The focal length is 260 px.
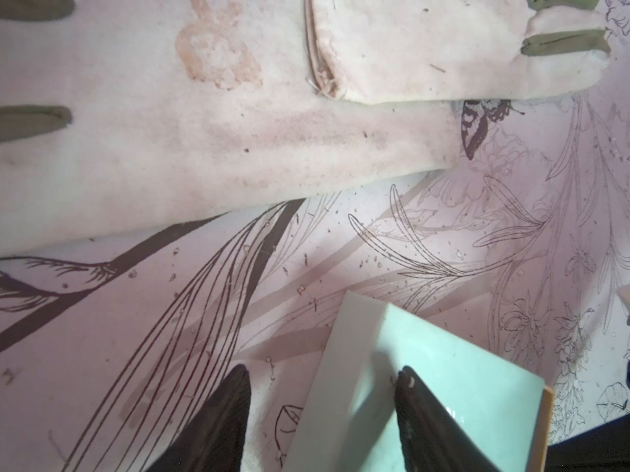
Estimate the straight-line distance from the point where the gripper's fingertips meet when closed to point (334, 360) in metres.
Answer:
0.017

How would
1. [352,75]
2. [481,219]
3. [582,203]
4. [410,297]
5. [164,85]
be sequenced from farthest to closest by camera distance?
[582,203], [481,219], [410,297], [352,75], [164,85]

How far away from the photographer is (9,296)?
3.47 inches

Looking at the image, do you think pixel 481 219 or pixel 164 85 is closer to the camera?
pixel 164 85

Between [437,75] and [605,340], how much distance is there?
234 mm

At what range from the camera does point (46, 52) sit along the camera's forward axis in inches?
3.34

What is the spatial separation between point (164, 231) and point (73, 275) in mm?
31

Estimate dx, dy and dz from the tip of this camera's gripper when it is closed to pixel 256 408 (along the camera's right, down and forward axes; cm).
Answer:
(-2.7, 1.8, 1.6)

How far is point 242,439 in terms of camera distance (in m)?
0.090

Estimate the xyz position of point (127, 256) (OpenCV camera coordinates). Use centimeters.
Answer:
(-6.8, 0.7, 9.9)

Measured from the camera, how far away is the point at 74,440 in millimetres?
92

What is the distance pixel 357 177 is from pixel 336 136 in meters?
0.019

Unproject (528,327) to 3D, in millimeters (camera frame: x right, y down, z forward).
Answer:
(142, 57, 172)

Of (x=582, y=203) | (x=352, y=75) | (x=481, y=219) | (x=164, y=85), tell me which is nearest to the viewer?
(x=164, y=85)

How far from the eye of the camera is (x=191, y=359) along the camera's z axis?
104 mm

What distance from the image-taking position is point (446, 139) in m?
0.138

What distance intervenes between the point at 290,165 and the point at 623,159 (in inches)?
11.94

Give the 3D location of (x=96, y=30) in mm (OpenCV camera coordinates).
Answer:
(-73, -65, 90)

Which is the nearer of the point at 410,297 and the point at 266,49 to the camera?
the point at 266,49

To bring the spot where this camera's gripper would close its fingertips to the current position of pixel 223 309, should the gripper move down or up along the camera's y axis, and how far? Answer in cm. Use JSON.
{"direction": "up", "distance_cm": 2.1}

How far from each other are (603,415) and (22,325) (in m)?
0.345

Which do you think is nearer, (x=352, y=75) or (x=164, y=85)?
(x=164, y=85)

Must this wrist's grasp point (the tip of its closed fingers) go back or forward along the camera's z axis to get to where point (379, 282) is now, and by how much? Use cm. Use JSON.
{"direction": "forward", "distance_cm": 3.9}

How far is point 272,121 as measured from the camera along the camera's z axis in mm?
108

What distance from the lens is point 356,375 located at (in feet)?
0.305

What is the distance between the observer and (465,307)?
6.03 inches

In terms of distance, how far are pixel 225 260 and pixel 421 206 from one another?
105 millimetres
